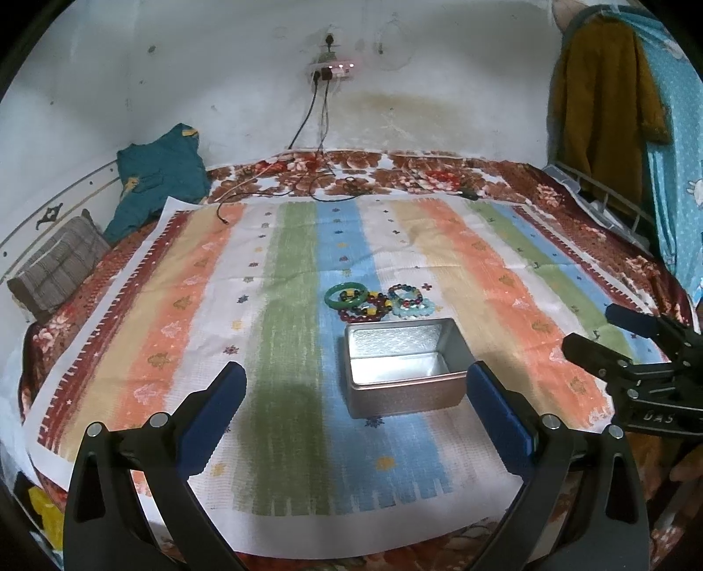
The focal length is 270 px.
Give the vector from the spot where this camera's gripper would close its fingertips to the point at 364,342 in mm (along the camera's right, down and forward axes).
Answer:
(10, 33, 212)

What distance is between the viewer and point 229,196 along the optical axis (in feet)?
2.72

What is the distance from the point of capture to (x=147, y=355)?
329mm

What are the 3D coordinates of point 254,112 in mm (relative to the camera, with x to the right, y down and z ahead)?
(-426, -741, 893)

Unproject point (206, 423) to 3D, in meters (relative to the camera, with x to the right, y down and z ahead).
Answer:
(-0.050, 0.045, 0.073)

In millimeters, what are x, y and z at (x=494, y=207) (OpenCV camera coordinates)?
(492, -294, 846)

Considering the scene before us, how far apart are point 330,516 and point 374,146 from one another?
3.965 ft

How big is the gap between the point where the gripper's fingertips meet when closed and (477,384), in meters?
0.06

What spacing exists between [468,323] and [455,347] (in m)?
0.11

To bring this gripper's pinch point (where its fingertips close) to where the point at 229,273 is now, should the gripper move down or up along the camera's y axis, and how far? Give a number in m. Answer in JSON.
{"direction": "up", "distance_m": 0.067}

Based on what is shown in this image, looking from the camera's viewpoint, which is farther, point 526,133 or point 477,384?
point 526,133

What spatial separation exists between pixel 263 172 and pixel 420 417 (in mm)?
1004

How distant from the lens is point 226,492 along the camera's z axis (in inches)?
7.81

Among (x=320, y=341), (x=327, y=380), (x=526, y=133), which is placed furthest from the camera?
(x=526, y=133)

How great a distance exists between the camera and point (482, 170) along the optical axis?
3.330 ft

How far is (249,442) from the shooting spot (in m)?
0.25

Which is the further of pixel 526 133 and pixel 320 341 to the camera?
pixel 526 133

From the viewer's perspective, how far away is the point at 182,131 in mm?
835

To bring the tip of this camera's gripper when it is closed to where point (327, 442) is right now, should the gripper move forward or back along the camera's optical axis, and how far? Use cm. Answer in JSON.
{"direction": "forward", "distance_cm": 13.2}

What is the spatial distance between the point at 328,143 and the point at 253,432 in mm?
1098

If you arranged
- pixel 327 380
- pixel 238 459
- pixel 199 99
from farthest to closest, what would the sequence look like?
1. pixel 199 99
2. pixel 327 380
3. pixel 238 459

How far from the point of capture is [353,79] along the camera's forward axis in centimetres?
85.9

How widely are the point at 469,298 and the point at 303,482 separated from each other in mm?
401

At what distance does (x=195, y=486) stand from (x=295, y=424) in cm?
14.6

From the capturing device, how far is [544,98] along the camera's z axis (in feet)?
2.89

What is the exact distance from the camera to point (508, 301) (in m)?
0.46

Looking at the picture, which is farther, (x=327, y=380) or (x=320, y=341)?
(x=320, y=341)
